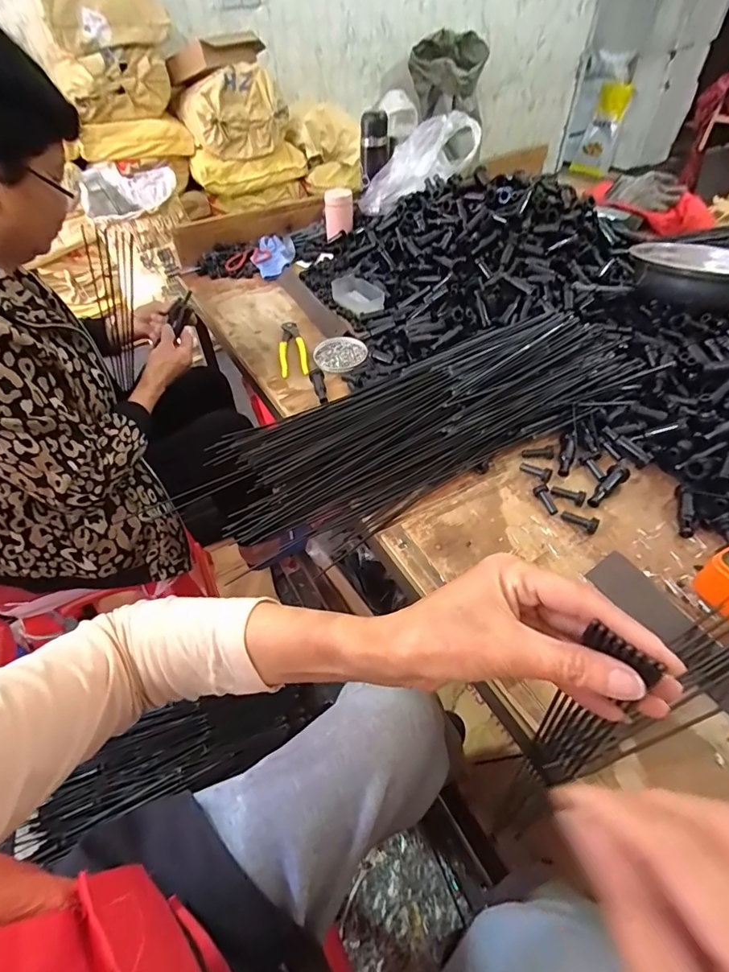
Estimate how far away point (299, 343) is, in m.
0.811
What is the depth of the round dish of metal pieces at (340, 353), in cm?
78.9
